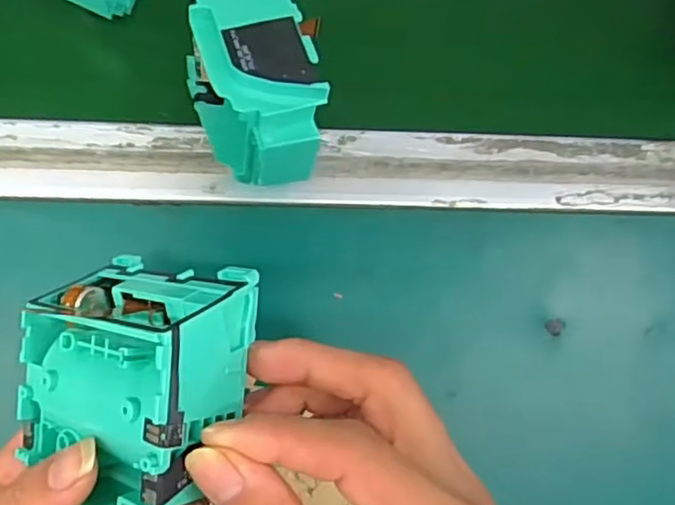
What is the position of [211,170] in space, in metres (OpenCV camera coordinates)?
(-0.063, -0.039, 0.312)

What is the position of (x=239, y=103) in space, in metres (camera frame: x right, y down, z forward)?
(-0.039, -0.056, 0.248)

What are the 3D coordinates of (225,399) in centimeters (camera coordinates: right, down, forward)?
(-3.5, 4.5, 19.4)

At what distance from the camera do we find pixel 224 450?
0.18 metres

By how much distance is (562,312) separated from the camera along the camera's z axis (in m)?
0.34

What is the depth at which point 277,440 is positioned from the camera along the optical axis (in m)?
0.18

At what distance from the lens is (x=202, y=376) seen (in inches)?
7.25

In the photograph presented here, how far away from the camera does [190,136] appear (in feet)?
1.03

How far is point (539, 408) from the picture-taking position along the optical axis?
334mm

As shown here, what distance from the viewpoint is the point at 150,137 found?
311 millimetres

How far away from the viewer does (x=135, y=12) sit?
0.33 m

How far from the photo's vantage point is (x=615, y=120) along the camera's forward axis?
403 mm
